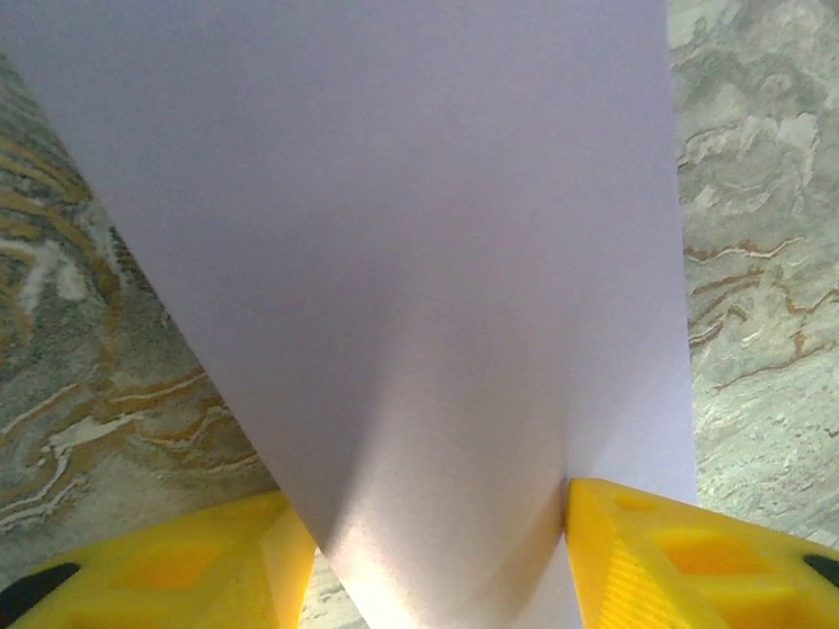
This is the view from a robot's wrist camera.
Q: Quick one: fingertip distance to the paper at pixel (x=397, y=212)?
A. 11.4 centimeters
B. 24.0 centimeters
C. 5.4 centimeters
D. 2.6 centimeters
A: C
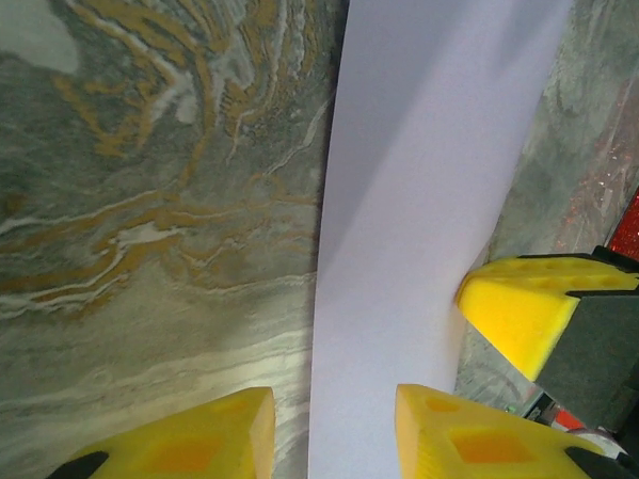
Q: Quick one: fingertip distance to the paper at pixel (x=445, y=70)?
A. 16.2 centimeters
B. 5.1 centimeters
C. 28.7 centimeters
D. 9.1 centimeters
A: D
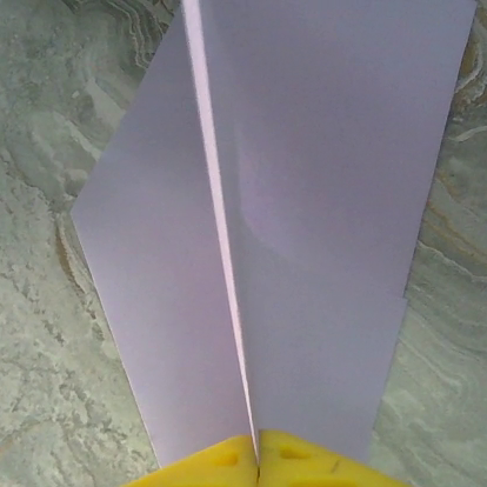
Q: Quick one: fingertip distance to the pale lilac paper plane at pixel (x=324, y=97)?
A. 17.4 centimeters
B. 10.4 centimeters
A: B
